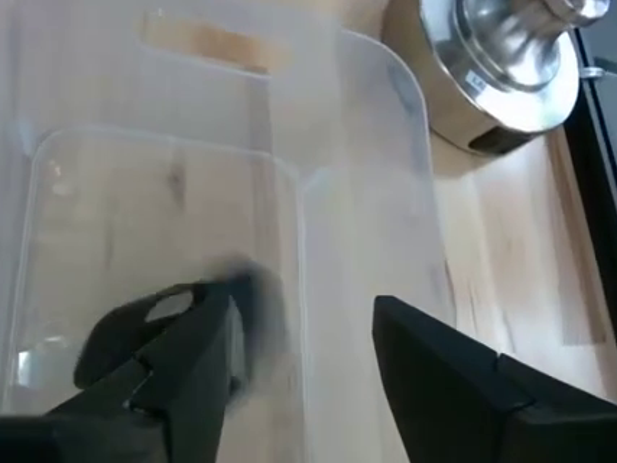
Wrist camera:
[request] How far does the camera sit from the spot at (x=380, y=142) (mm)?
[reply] 268 mm
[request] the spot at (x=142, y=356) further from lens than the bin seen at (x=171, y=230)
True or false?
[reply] false
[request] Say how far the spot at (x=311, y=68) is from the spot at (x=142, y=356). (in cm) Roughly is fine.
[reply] 22 cm
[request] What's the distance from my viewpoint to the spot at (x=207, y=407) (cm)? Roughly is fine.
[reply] 8 cm
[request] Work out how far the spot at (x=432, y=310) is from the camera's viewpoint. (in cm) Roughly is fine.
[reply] 25 cm
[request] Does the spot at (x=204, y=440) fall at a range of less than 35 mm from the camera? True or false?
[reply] false
